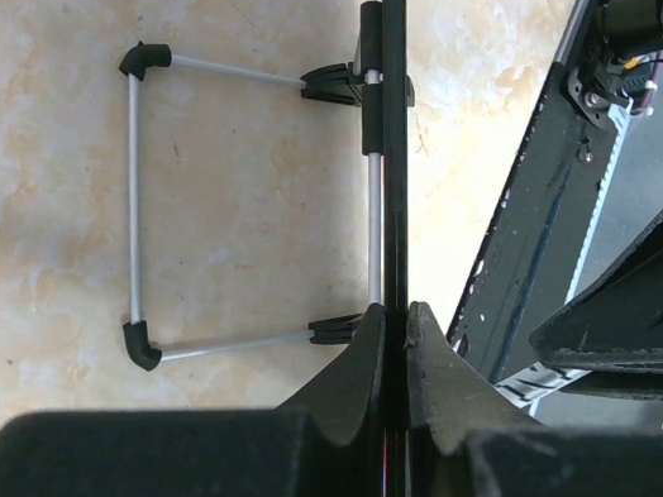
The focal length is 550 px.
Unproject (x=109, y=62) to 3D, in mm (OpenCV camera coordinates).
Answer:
(-104, -88, 273)

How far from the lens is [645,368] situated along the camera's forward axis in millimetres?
140

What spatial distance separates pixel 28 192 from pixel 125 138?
49 mm

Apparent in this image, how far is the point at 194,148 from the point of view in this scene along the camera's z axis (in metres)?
0.29

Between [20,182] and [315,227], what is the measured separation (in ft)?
0.49

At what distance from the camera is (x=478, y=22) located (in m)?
0.41

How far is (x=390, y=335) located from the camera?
0.400 feet

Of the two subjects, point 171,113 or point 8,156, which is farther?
point 171,113

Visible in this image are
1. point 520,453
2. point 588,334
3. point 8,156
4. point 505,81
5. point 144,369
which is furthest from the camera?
point 505,81

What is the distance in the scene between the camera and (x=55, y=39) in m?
0.26

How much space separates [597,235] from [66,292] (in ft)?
1.48

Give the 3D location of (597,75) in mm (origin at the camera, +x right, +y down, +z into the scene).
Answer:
(250, -163, 484)

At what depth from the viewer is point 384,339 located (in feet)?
0.37

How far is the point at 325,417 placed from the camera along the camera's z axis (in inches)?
2.96

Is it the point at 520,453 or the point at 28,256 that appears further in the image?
the point at 28,256

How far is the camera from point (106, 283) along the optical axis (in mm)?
275

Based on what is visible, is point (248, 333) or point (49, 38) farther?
point (248, 333)

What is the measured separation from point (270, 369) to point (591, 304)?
0.676ft

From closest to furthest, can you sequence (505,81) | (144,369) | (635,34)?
1. (144,369)
2. (505,81)
3. (635,34)

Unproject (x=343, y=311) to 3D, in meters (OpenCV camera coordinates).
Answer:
(0.009, 0.040, 0.350)

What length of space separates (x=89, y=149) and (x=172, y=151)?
0.125 feet

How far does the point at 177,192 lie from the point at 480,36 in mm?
266

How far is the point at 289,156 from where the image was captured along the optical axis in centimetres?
32.5
